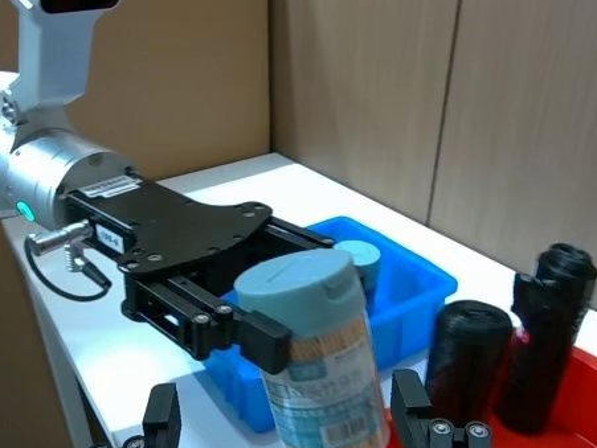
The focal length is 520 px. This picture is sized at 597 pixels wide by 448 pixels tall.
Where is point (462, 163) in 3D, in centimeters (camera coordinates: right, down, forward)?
(21.0, -7.8, 68.1)

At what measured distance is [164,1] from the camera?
2.547 feet

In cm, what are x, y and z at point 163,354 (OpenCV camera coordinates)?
(-13.2, 12.8, 50.3)

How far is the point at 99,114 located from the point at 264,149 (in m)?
0.327

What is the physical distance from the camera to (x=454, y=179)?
69.9cm

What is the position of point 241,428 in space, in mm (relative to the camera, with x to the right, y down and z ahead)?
(-47, 170, 428)

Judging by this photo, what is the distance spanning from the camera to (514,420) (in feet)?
1.403

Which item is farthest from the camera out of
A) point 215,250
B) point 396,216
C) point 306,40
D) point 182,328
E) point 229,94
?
point 229,94

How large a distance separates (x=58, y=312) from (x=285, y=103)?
21.72 inches

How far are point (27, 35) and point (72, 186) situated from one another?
75 mm

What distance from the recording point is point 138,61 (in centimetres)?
78.7

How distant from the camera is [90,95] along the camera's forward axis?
76.2 centimetres

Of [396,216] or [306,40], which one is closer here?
[396,216]

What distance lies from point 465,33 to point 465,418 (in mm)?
472

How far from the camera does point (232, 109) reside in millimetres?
924

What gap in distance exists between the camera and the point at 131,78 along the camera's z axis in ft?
2.591

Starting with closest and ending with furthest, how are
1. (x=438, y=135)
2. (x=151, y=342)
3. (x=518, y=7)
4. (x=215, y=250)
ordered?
(x=215, y=250)
(x=151, y=342)
(x=518, y=7)
(x=438, y=135)

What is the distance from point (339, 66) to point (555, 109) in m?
0.343

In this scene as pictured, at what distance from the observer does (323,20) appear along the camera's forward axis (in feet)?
2.650

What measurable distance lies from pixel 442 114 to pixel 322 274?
55.0cm

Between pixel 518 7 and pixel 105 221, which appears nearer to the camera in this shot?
pixel 105 221

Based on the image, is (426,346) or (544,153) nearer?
(426,346)

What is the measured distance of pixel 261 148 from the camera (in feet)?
3.280
